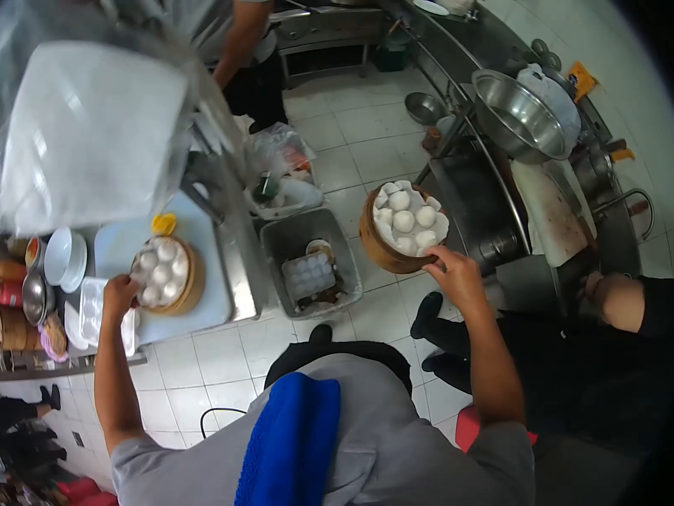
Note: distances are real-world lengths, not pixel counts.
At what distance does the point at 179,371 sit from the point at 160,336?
1.007m

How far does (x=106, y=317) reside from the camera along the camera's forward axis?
0.990 feet

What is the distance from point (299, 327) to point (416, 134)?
4.668ft

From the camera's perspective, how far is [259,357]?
1.235 metres

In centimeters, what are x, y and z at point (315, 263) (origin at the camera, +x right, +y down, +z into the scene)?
(-9.6, 4.6, 113.7)

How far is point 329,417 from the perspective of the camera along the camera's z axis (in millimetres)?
230

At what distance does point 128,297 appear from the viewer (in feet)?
1.226

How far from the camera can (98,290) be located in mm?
443

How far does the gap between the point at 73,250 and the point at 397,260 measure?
2.747ft

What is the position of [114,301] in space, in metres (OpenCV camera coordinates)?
(-0.389, 0.087, 0.327)

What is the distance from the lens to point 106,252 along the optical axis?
1.612 feet

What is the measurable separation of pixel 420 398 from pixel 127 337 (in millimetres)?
1411

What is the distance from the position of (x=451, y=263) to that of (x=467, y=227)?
0.818 m

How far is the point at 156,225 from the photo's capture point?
0.502 m

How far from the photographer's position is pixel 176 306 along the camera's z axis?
419 millimetres

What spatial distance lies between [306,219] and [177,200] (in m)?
0.514

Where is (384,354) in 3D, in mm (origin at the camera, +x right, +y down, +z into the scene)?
(169, 345, 834)

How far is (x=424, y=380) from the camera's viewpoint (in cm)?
125.6
